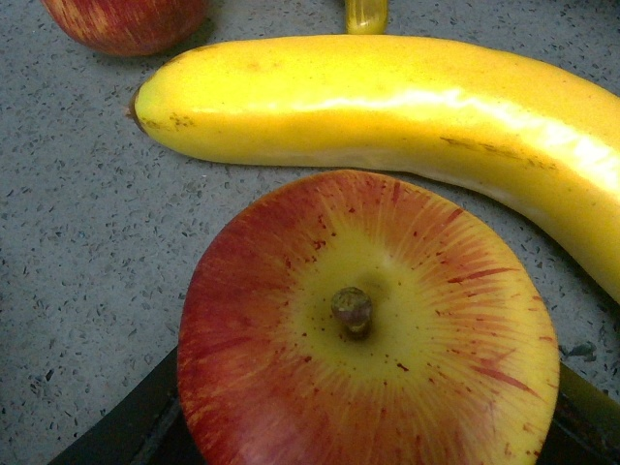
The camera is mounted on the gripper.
> depth from camera for the larger banana at (x=388, y=107)
roughly 11.1cm
> Any idea how far the apple at (x=368, y=329) is from the larger banana at (x=388, y=107)?
roughly 7.0cm
> How far does the camera sit from the apple at (x=368, y=329)?
roughly 6.7cm
> What's the camera depth reading for the spot at (x=591, y=210)?
roughly 10.2cm
> Can you tell how much farther the camera is from the spot at (x=166, y=76) than from the spot at (x=180, y=346)?
roughly 6.1cm
